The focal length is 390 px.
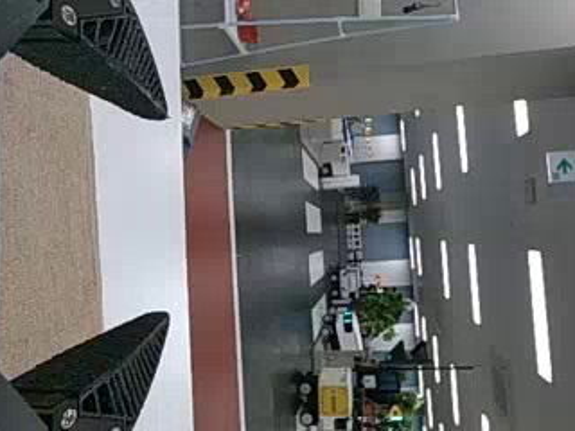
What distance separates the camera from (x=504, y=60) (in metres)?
2.00

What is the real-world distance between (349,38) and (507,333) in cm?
422.3

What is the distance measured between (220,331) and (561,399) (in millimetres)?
3059

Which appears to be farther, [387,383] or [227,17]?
[387,383]

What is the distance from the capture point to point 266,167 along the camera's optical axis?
458.9 centimetres

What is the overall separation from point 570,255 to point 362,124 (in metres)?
8.30

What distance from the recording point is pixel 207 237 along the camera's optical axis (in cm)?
286.8

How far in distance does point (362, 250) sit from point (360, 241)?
10.34 inches

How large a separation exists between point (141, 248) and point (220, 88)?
6.508 feet

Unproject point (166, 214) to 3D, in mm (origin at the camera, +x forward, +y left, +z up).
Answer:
(555, 166, 1)

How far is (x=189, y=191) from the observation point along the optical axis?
2.62 m

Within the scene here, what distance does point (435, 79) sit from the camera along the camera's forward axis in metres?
2.23

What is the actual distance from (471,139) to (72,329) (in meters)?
6.20

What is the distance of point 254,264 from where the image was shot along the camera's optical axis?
3878 millimetres

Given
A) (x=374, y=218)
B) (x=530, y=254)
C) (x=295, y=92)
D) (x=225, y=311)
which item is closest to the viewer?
(x=295, y=92)

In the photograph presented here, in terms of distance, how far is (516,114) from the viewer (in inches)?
150.40

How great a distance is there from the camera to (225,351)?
3.05 metres

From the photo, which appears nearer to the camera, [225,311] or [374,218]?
[225,311]

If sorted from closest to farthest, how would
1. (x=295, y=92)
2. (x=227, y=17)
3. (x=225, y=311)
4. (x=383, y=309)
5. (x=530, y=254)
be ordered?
1. (x=227, y=17)
2. (x=295, y=92)
3. (x=225, y=311)
4. (x=530, y=254)
5. (x=383, y=309)

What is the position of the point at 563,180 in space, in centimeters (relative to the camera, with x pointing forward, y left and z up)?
(266.3, -201.2, 25.6)

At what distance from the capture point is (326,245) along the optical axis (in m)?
9.06

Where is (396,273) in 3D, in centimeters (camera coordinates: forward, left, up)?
(1073.1, -305.5, -164.0)

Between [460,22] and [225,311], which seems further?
[225,311]
